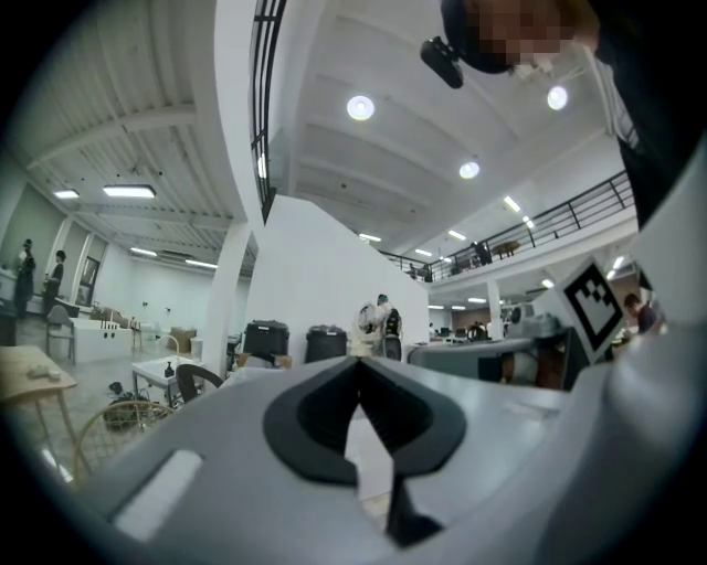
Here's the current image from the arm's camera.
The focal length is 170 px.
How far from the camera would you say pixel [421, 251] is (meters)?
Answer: 9.703 meters
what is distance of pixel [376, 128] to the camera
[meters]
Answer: 3.891 meters
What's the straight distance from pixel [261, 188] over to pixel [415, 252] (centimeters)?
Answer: 915.0 centimeters
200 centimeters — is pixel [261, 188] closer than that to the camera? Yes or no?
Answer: no
